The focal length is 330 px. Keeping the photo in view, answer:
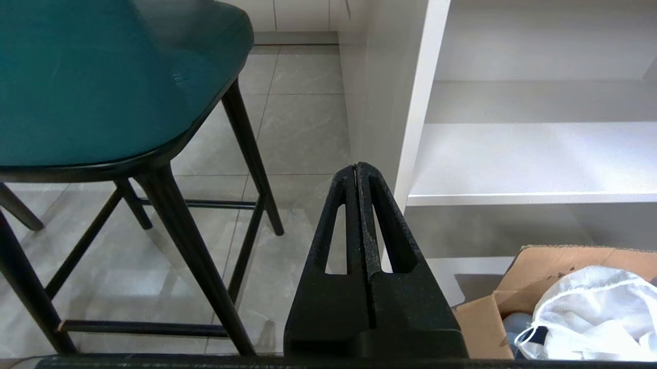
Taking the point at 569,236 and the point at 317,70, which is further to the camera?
the point at 317,70

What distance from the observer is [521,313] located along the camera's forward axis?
0.56m

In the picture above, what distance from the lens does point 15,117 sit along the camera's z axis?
27.7 cm

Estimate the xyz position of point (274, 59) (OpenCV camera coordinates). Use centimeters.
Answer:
(-32.8, -73.5, 191.8)

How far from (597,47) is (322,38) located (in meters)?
1.65

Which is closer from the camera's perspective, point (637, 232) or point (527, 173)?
point (527, 173)

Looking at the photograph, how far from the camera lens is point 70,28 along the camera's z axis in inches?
9.84

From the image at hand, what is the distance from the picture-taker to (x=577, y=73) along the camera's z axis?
650 millimetres

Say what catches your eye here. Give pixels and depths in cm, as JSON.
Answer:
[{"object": "white shelving", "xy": [534, 159], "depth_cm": 47.9}, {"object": "teal stool", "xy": [112, 82], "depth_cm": 28.6}]

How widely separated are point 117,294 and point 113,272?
0.255ft

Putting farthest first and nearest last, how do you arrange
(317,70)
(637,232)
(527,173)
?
(317,70) → (637,232) → (527,173)

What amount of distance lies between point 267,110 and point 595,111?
1226 millimetres

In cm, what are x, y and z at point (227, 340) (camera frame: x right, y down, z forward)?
(-23.8, 35.8, 75.8)

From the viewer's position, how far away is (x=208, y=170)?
1224 mm

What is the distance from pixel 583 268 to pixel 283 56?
1828 mm

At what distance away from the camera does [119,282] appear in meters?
0.87

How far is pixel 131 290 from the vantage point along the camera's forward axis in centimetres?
85.2

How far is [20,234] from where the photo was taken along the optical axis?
3.288ft
